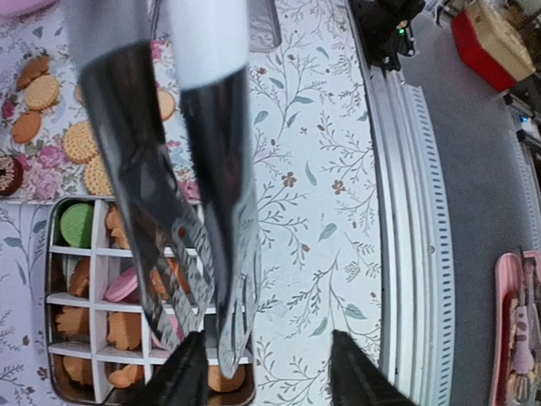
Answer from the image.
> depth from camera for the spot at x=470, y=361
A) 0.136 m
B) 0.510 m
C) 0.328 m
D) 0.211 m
C
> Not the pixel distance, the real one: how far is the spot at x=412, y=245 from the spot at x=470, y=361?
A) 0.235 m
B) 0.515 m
A
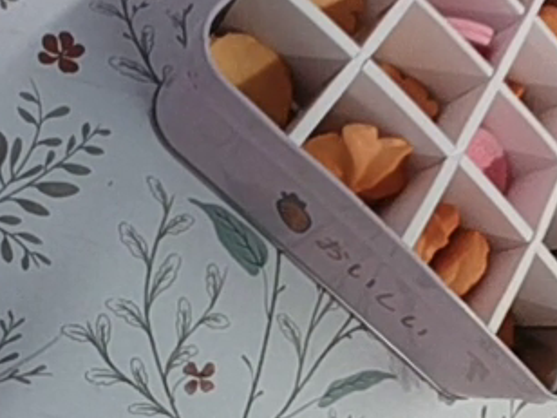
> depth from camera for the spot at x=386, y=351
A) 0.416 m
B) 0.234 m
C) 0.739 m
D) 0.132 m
B
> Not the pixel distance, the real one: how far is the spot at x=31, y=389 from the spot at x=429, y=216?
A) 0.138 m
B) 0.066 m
A
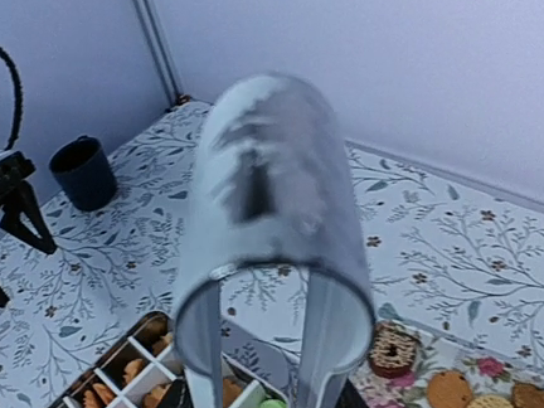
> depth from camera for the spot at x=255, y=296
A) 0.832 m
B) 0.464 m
B
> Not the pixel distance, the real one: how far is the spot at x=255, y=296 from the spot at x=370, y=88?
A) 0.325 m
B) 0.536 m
A
